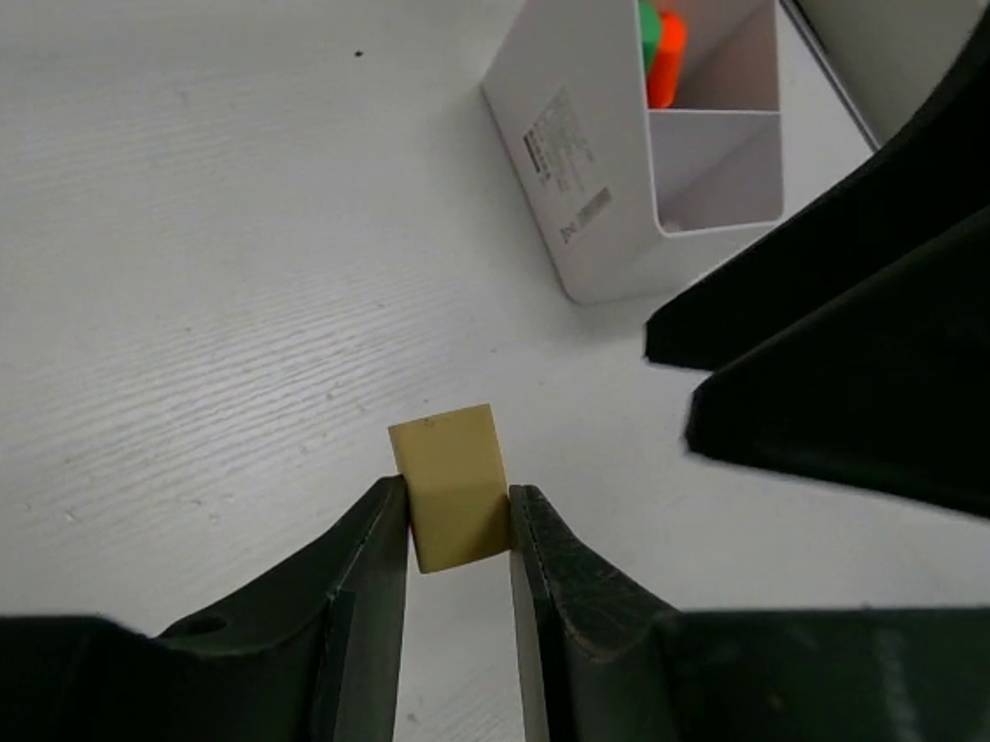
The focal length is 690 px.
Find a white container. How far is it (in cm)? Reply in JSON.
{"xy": [646, 196], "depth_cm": 29.2}
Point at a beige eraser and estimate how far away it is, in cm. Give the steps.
Pixel: (448, 454)
Edge pixels: (439, 416), (471, 561)
Apparent span = √((471 − 439)² + (561 − 416)²) = 148 px
True span ≈ 3.1 cm
Depth = focal length × true span / apparent span = 690 × 3.1 / 148 = 14.5 cm
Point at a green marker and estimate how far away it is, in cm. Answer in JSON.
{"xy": [649, 18], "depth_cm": 28.5}
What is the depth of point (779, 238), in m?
0.15
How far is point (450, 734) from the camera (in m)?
0.26
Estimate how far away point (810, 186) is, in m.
0.49
